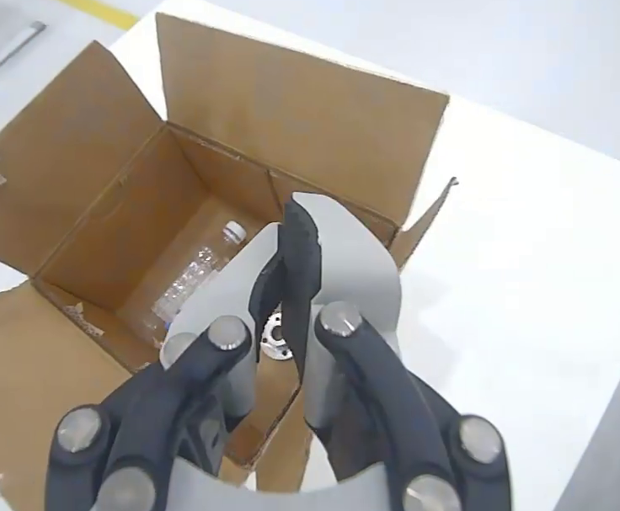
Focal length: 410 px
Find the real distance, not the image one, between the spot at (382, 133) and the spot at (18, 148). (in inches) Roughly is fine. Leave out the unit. 13
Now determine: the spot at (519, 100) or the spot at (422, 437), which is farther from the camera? spot at (519, 100)
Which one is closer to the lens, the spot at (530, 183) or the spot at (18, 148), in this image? spot at (18, 148)
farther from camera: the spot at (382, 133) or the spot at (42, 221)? spot at (42, 221)
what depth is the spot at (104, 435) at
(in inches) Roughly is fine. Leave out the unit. 3
